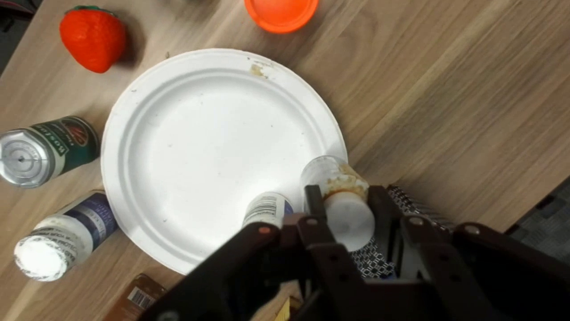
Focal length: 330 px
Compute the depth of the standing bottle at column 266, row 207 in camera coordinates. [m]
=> Around 0.278 metres
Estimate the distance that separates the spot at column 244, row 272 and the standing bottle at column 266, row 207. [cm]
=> Around 17.7 centimetres
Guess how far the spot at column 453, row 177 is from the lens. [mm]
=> Around 309 millimetres
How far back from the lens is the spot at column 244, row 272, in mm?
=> Around 101 millimetres
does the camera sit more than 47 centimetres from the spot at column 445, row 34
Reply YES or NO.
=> NO
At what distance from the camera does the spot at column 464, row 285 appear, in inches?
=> Around 3.4 inches
